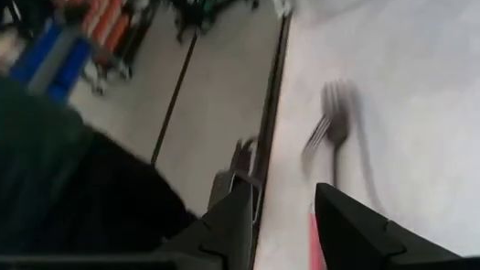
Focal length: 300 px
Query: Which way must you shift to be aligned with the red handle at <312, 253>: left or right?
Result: Hmm, right.
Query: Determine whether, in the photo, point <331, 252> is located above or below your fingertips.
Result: Point <331, 252> appears below the fingertips in the photo.
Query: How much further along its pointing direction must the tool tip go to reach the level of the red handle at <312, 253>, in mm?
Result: 106 millimetres from the fingertips.
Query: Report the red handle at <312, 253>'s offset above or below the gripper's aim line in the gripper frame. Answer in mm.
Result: You'd move 117 millimetres down.
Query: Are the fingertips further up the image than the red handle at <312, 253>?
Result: Yes.
